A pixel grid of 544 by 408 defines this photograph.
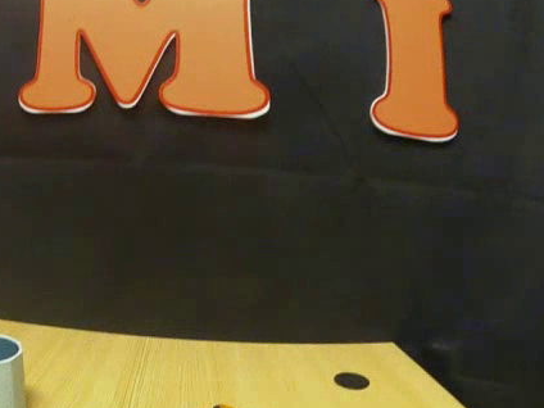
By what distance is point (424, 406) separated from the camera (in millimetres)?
459

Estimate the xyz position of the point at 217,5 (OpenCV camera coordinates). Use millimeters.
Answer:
(-46, -309, 508)

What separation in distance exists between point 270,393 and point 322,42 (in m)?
0.520

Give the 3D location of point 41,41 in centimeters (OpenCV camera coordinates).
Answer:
(-30.1, -27.8, 48.0)

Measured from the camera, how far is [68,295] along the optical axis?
562mm

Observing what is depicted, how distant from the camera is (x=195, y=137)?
540mm

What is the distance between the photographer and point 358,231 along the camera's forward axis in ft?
1.964

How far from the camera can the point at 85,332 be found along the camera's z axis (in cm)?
56.1

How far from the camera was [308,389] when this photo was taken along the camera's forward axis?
0.487 meters

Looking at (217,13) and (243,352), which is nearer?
(217,13)

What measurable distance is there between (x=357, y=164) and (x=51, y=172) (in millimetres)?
437

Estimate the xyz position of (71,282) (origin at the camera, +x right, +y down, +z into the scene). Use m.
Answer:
(-0.301, 0.138, 0.559)

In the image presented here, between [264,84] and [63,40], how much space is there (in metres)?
0.288

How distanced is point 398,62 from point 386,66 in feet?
0.075

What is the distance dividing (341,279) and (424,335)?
0.719 feet

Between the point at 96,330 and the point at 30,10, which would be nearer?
the point at 30,10

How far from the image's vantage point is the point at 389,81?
1.830 ft

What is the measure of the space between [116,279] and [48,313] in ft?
0.468

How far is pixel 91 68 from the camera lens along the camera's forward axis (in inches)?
19.66

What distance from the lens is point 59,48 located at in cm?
48.6

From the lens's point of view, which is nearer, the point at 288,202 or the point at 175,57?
the point at 175,57
